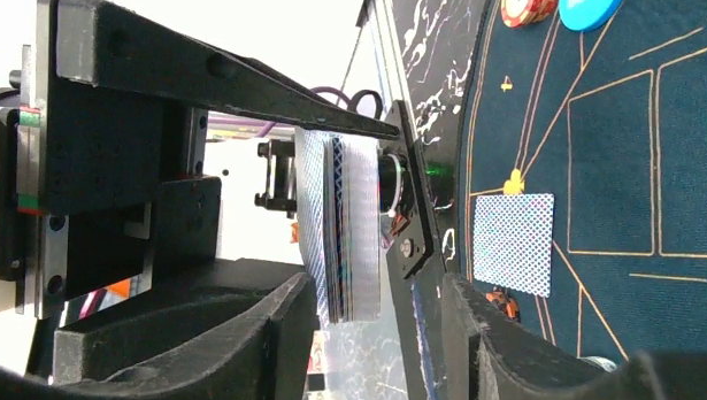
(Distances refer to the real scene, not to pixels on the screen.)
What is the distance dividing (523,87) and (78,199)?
0.887 ft

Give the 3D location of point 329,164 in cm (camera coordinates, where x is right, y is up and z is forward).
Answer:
(-0.7, 1.1, 15.7)

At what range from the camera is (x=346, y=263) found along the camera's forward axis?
0.16m

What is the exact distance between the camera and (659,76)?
0.724 feet

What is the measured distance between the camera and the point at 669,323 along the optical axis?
0.20 metres

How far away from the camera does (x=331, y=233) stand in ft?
0.52

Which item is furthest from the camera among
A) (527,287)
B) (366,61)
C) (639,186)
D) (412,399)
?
(366,61)

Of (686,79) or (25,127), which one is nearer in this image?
(25,127)

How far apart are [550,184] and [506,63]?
4.13 inches

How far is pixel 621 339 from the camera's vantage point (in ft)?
0.76

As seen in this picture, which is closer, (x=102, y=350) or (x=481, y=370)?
(x=481, y=370)

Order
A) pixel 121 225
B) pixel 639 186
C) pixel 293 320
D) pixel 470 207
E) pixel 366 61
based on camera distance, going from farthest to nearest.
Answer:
pixel 366 61
pixel 470 207
pixel 639 186
pixel 121 225
pixel 293 320

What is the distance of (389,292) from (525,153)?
0.959 ft

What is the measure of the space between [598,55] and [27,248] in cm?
26.8

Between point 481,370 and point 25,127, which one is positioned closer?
point 481,370

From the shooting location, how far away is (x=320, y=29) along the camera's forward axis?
739 millimetres

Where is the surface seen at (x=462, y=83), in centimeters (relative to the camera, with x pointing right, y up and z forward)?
(9.4, 9.9, 42.4)

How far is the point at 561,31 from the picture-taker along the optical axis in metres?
0.29

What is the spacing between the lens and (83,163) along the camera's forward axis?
156 mm

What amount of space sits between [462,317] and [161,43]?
0.12 m

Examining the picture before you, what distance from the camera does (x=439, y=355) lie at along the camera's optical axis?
1.427 ft

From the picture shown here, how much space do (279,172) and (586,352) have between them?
306 mm

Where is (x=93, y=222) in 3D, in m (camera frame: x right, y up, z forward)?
(-0.089, -0.008, 0.181)
